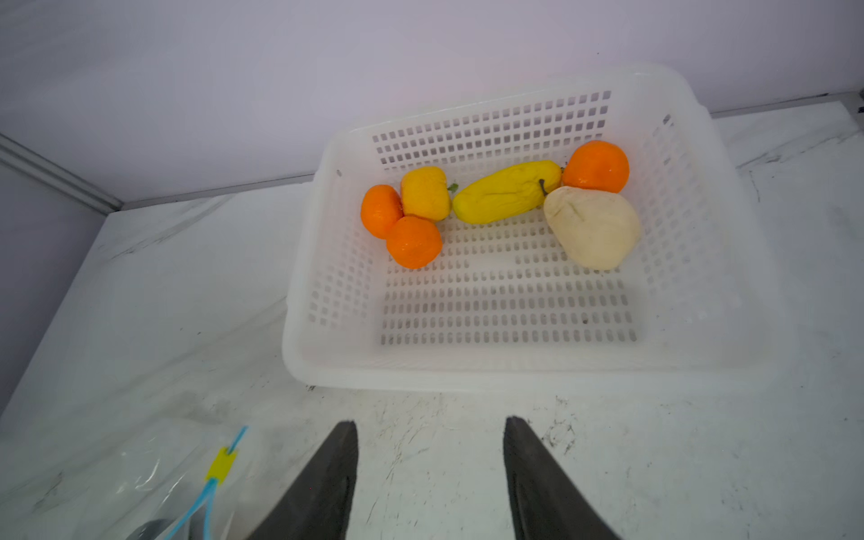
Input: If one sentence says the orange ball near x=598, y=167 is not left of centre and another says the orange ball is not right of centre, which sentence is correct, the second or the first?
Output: the first
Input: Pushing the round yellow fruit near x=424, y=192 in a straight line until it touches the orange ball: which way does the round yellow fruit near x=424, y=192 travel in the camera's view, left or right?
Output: right
